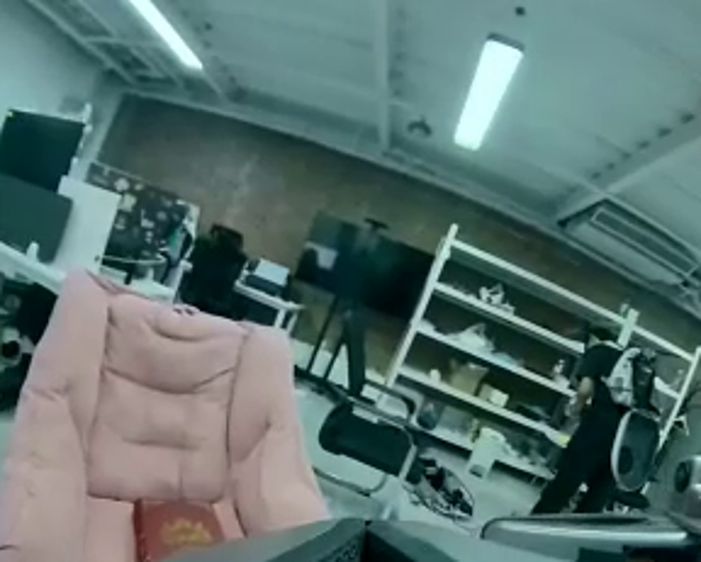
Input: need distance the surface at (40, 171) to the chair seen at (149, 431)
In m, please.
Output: I'd say 1.192 metres.
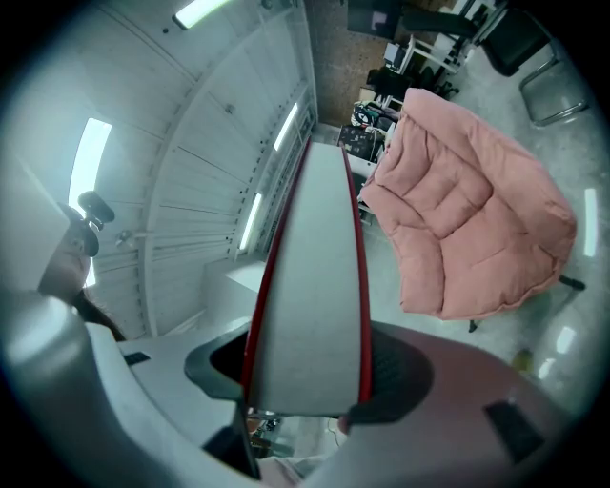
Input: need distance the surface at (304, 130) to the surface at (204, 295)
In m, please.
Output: I'd say 5.228 metres.
